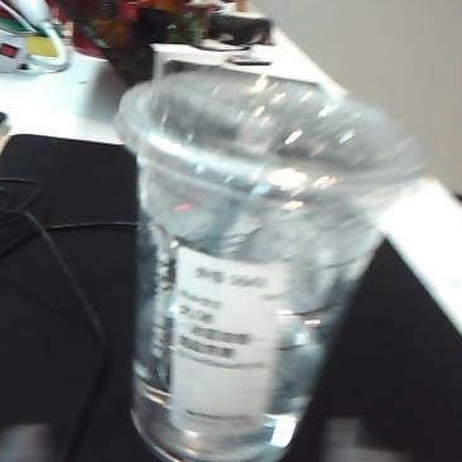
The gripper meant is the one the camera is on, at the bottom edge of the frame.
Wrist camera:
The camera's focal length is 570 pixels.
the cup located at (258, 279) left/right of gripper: Right
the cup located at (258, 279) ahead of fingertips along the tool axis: 0.065 m
